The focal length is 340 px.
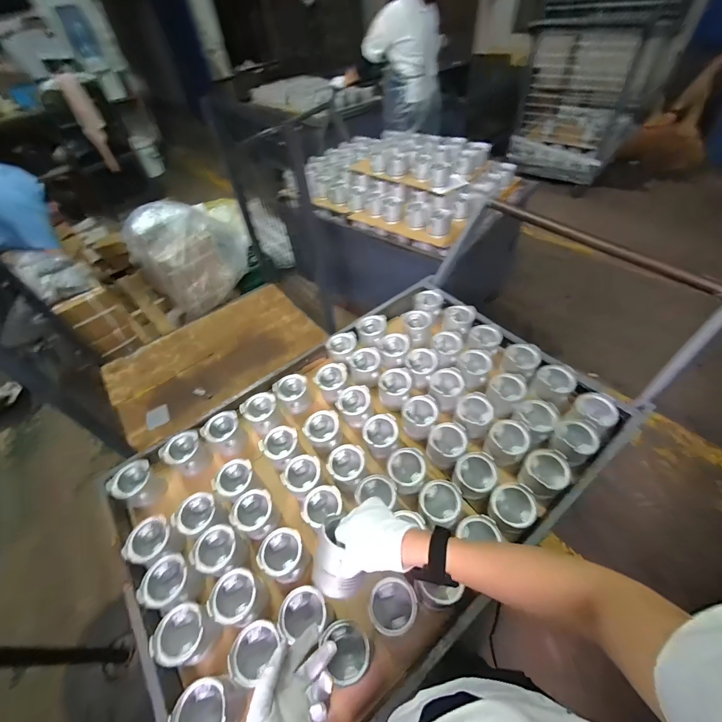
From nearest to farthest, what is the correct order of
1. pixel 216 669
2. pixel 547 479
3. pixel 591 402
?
pixel 216 669 < pixel 547 479 < pixel 591 402

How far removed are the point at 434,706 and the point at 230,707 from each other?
382mm

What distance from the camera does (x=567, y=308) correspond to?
2.02m

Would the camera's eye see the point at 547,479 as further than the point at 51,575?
No

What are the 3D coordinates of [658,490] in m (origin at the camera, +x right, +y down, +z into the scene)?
(1.166, 0.507, 1.332)

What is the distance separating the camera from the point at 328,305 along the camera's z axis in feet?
5.25

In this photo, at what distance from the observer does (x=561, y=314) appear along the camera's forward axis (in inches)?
81.59

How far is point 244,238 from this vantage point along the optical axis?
2.06 metres

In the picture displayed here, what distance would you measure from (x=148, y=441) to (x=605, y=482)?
5.887 ft

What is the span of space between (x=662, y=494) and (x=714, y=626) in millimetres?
1514

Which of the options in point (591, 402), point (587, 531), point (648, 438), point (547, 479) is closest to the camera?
point (547, 479)

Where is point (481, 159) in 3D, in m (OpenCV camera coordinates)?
(0.509, -0.848, 1.434)

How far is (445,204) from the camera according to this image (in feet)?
4.54

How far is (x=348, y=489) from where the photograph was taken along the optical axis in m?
0.77

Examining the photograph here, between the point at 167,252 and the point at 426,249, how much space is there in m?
1.30

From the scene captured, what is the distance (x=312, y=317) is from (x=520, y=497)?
146.5 centimetres

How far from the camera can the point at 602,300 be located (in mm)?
1823

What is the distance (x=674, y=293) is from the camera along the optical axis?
148.1cm

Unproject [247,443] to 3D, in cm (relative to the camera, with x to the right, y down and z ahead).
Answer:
(-30.3, 22.0, 90.6)

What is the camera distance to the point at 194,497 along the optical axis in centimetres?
74.2

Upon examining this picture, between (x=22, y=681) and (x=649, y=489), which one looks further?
(x=649, y=489)

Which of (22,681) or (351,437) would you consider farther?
(22,681)

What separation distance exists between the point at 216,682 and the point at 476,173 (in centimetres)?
177.4
